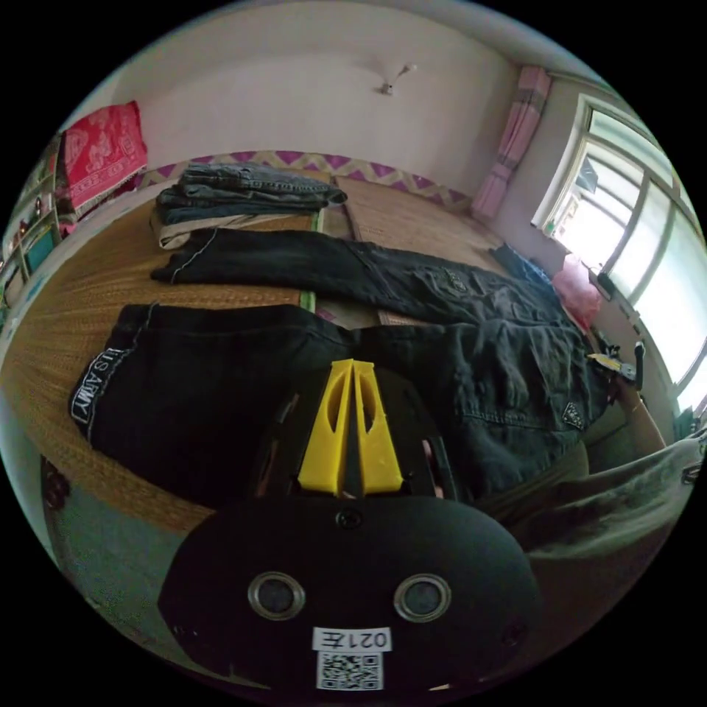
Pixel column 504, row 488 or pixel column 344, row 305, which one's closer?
Pixel column 504, row 488
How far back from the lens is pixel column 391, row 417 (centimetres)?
8.5 centimeters
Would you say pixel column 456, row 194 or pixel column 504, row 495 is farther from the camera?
Pixel column 456, row 194
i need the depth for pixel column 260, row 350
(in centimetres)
17.6 centimeters
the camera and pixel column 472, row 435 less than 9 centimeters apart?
No
